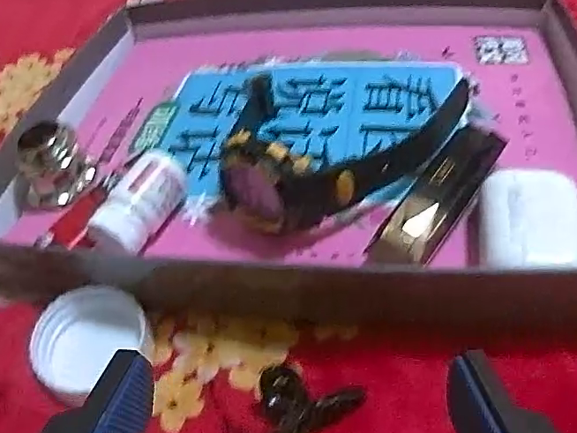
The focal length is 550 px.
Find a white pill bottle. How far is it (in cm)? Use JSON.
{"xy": [137, 197], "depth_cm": 22.4}
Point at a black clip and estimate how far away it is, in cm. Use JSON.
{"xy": [302, 410], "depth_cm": 17.3}
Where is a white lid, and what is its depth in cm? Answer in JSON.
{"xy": [89, 332], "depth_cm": 21.0}
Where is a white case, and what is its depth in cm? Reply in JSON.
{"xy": [535, 220], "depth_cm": 18.7}
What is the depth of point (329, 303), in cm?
19.4
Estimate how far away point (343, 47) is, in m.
0.330
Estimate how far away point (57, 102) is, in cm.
30.4
